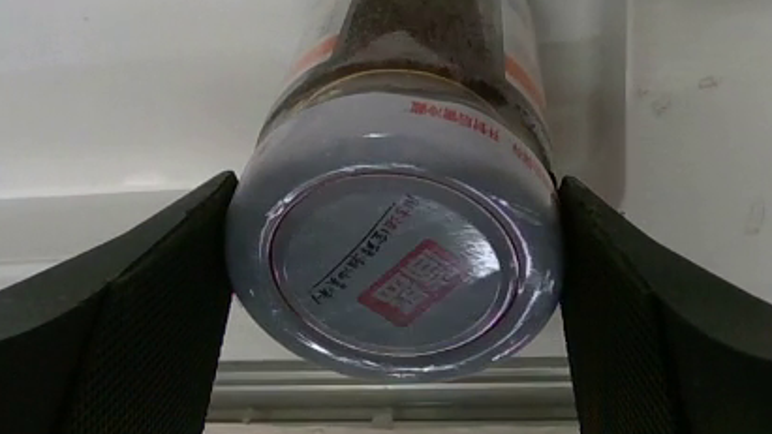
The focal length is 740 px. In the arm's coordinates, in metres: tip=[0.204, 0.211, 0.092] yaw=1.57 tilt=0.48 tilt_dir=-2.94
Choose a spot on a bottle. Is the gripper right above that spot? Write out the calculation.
Bottle: pixel (395, 232)
Spot straight below the gripper: (399, 194)
Gap right in the picture ≈ 0.004 m
Gap up in the picture ≈ 0.013 m (as if seen from straight overhead; perspective puts the point's pixel below the landing spot)
Picture right, in the arm's axes = (cos(yaw), sin(yaw)) = (cos(1.57), sin(1.57)) = (0.001, 1.000)
Picture up, in the arm's axes = (-sin(yaw), cos(yaw)) = (-1.000, 0.001)
Move = gap right * picture right + gap up * picture up = 0.004 * (0.001, 1.000) + 0.013 * (-1.000, 0.001) = (-0.013, 0.004) m
Goal = tip + move = (0.204, 0.211) + (-0.013, 0.004) = (0.191, 0.215) m
Length of the move = sqrt((-0.013)^2 + 0.004^2) = 0.014 m
Lined up (within 0.02 m)? 0.014 < 0.02, so yes
